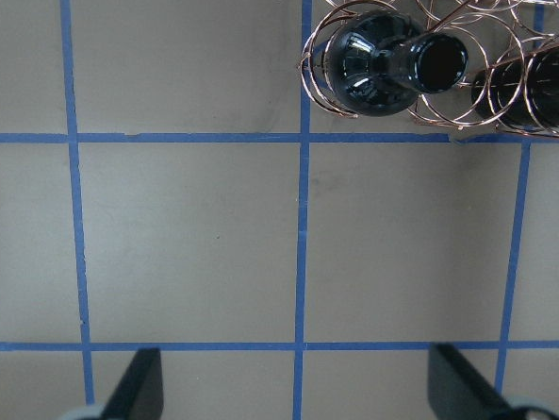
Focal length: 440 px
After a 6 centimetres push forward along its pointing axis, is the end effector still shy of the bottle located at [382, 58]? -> Yes
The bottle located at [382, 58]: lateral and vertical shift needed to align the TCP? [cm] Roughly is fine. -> The offset is 6 centimetres right and 13 centimetres up.
